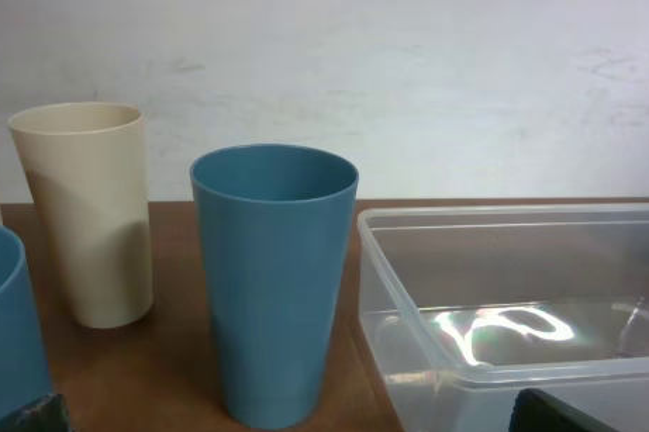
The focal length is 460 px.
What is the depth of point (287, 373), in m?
0.271
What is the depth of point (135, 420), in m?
0.298
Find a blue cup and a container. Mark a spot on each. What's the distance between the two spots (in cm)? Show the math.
Blue cup: pixel (269, 231), depth: about 21.5 cm
Container: pixel (525, 296), depth: about 42.4 cm
Gap across the image: about 23.2 cm
Depth gap = 42.4 - 21.5 = 20.9 cm
Total distance = sqrt(gap across the image^2 + depth gap^2) = sqrt(23.2^2 + 20.9^2) = 31.2 cm
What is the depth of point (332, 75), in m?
0.560
